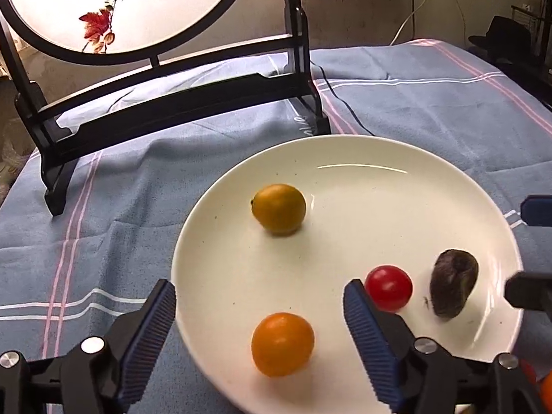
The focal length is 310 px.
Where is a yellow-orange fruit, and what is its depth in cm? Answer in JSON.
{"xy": [279, 209], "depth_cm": 22.7}
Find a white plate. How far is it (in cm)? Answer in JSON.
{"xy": [363, 170], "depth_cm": 27.3}
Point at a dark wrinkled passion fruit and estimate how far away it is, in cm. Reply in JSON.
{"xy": [454, 283], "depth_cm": 14.9}
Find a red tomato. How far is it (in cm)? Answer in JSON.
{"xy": [389, 288], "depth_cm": 17.0}
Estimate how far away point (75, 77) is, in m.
0.89
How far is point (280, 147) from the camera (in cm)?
28.0
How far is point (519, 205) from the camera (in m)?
0.23
